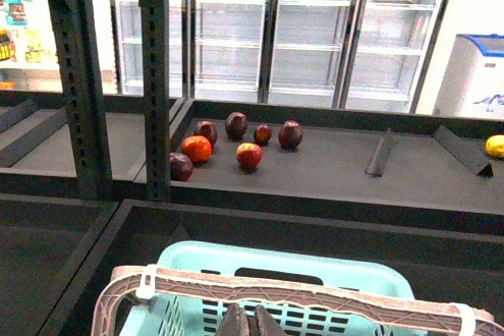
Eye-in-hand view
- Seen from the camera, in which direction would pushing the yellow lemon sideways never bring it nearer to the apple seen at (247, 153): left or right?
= right
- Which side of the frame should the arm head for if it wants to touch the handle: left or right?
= right
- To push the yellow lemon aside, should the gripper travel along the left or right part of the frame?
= right
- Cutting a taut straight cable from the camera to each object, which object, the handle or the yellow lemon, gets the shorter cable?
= the handle
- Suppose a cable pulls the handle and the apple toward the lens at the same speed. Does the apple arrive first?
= no
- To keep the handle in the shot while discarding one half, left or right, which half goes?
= left
